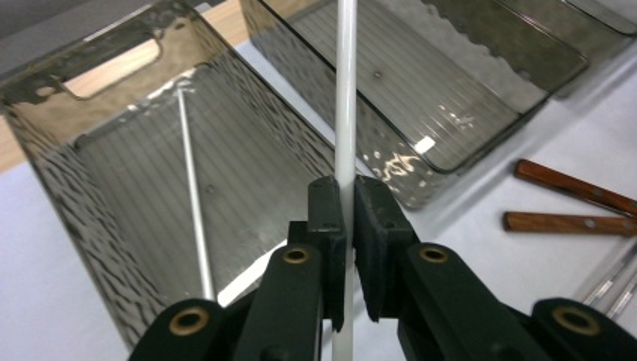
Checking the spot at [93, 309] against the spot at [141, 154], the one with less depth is the spot at [93, 309].
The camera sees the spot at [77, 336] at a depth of 0.23 meters.
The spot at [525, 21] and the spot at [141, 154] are 0.34 meters apart.
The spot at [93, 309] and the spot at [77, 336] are 0.02 meters apart.
